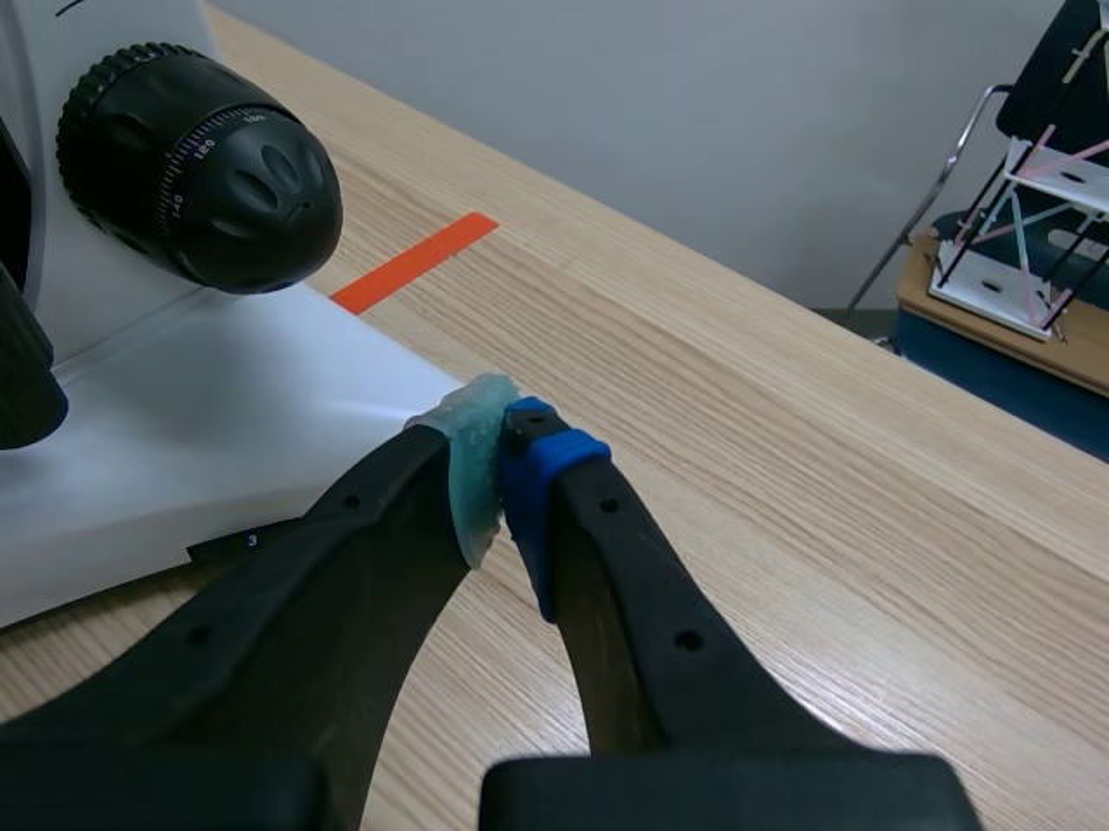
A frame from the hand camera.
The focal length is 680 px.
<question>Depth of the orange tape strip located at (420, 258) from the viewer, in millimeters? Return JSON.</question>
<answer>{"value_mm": 371}</answer>
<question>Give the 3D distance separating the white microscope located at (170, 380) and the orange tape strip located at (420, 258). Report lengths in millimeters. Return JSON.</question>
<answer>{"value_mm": 180}</answer>
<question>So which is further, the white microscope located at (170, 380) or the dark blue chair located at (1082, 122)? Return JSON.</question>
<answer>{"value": "dark blue chair"}</answer>
